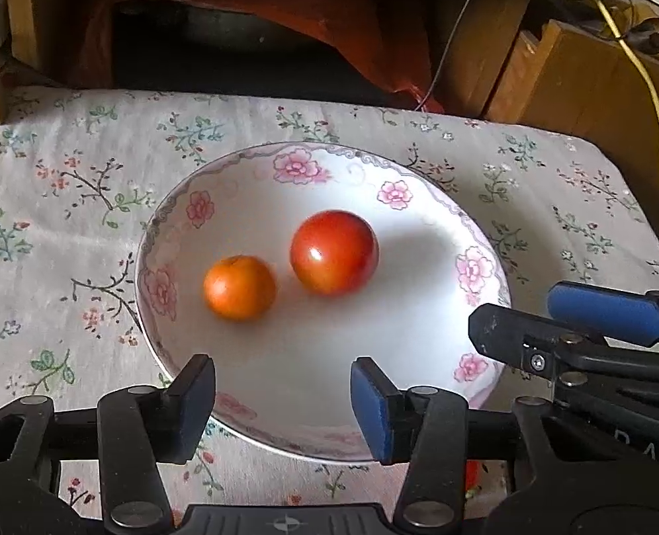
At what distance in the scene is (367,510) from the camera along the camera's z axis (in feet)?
0.209

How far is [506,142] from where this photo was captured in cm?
38.5

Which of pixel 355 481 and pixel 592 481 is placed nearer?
pixel 592 481

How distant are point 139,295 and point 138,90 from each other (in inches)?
9.84

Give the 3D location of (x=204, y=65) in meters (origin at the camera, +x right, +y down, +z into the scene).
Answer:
(-0.110, -0.182, 0.410)

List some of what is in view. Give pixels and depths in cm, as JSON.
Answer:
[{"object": "bowl", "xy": [475, 263], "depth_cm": 26.7}]

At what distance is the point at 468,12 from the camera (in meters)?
0.469

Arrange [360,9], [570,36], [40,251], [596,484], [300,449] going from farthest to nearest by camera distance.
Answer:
[360,9] → [570,36] → [40,251] → [300,449] → [596,484]

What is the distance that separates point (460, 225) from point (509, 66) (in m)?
0.263

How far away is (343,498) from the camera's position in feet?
0.670

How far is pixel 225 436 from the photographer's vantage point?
0.210 m

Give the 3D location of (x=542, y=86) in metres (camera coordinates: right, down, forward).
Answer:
(0.185, -0.152, 0.377)

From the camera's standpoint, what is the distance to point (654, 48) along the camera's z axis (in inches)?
14.02

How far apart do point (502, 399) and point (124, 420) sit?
213mm

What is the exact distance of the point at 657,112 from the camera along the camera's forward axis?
14.74 inches

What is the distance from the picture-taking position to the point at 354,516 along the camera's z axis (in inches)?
2.46

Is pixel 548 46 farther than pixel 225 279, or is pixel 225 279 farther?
pixel 548 46

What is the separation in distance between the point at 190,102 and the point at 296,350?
0.712 ft
